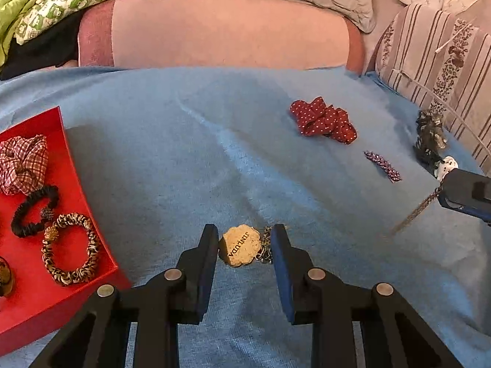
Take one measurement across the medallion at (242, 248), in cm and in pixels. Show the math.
Actual span ≈ 2.4 cm
Endpoints: (237, 226), (246, 265)
Apparent span = √((246 - 237)² + (265 - 226)²) = 40 px
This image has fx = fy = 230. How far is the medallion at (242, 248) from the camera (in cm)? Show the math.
Depth = focal length · actual span / apparent span = 230 · 2.4 / 40 = 13.8 cm
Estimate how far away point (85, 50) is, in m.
0.369
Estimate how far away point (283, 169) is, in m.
0.239
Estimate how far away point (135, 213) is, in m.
0.173
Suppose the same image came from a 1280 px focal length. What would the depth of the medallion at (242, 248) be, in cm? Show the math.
Depth = focal length · actual span / apparent span = 1280 · 2.4 / 40 = 76.8 cm
